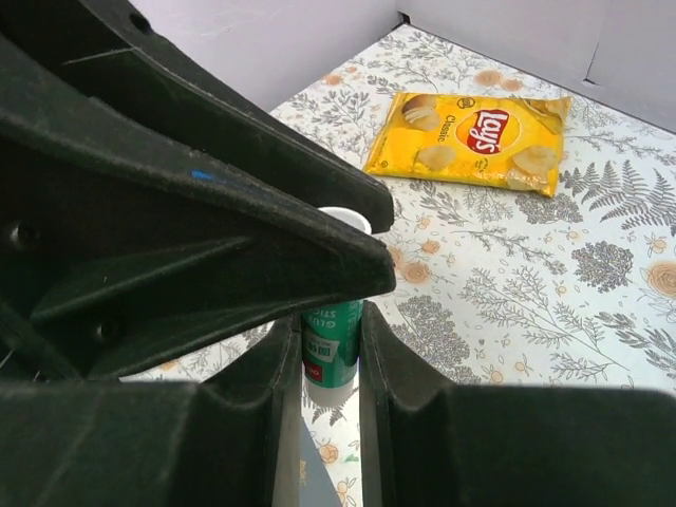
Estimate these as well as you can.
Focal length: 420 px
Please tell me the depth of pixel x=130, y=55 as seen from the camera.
roughly 9.3 centimeters
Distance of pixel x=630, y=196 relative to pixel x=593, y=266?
roughly 10.7 centimeters
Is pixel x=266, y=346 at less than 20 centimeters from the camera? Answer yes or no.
yes
